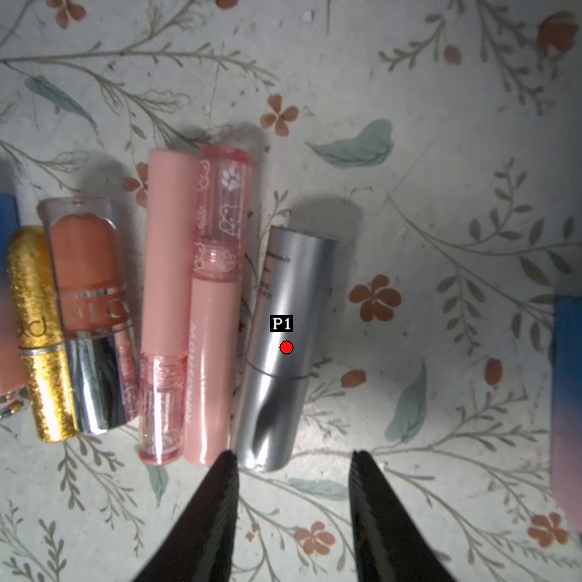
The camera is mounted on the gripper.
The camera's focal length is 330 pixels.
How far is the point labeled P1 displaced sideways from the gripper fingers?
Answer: left by 0.5 cm
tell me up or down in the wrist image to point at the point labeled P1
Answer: up
